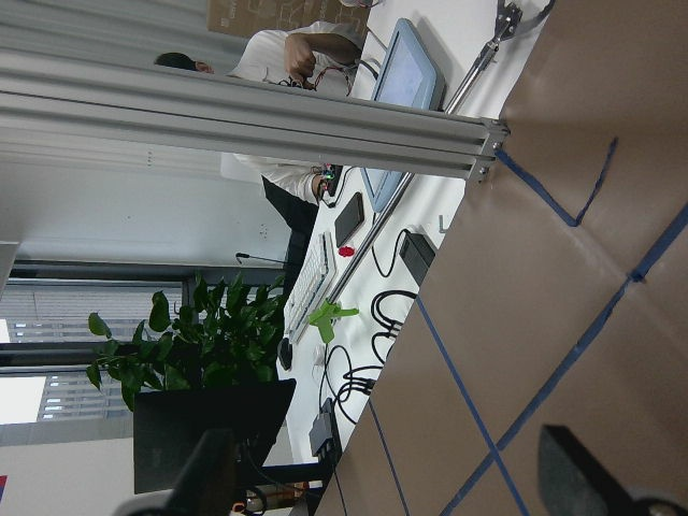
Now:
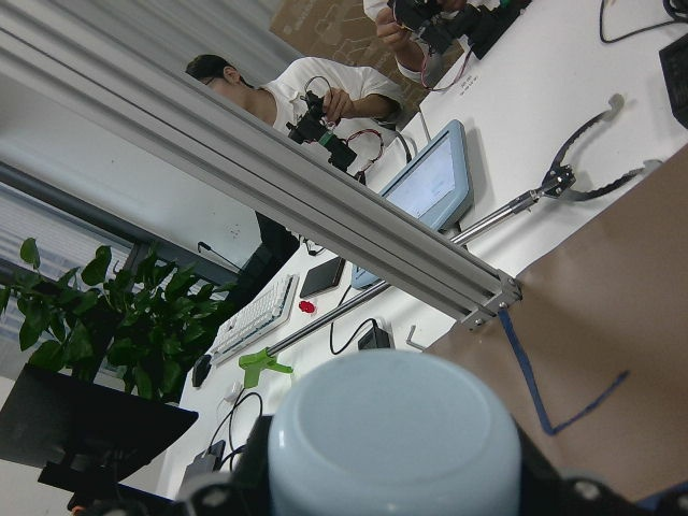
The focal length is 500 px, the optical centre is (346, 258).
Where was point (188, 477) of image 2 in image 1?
[314, 442]
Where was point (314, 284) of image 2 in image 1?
[344, 230]
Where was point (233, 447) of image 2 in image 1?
[337, 393]
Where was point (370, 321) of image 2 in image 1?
[403, 232]
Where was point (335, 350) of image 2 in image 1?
[386, 274]
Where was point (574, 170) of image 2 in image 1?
[518, 4]
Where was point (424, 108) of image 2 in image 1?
[372, 25]
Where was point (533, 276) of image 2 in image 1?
[512, 108]
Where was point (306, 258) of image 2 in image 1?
[329, 212]
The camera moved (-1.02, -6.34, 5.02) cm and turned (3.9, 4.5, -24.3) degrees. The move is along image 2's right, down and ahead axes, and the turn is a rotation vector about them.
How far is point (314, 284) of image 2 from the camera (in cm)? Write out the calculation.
Match in image 1: (344, 230)
Lens distortion: small
Corrected for the turn = (344, 230) rotated by (-3.9, -4.5, 24.3) degrees = (310, 256)
Shift in y = 256 - 284 = -28 px
Pixels from centre = 256 - 258 = -2 px
Depth = (focal length · move down - pixels from centre · move ahead) / shift = (500 · (-6.34) - (-2) · 5.02) / (-28) = (-3170 - (-10.04)) / (-28) = -3159.96 / (-28) = 112.9 cm
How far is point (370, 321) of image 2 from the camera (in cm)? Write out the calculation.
Match in image 1: (403, 232)
Lens distortion: small
Corrected for the turn = (403, 232) rotated by (-3.9, -4.5, 24.3) degrees = (363, 283)
Shift in y = 283 - 321 = -38 px
Pixels from centre = 283 - 258 = 25 px
Depth = (focal length · move down - pixels from centre · move ahead) / shift = (500 · (-6.34) - 25 · 5.02) / (-38) = (-3170 - 125.5) / (-38) = -3295.5 / (-38) = 86.7 cm
